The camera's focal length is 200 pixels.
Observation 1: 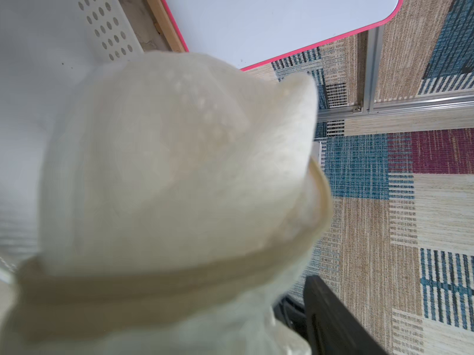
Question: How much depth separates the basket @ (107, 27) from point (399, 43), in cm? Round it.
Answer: about 22 cm

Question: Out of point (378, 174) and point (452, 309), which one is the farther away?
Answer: point (378, 174)

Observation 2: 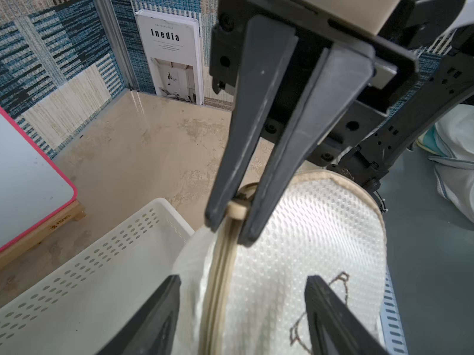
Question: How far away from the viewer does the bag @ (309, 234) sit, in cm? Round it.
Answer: about 11 cm

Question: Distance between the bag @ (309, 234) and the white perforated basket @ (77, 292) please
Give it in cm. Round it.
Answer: about 41 cm

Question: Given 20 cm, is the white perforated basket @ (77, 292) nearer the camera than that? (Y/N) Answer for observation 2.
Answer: N

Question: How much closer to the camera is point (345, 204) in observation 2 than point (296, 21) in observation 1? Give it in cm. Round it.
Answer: 17 cm

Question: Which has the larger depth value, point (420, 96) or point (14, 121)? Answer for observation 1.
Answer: point (420, 96)

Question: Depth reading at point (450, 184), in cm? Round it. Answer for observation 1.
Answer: about 53 cm

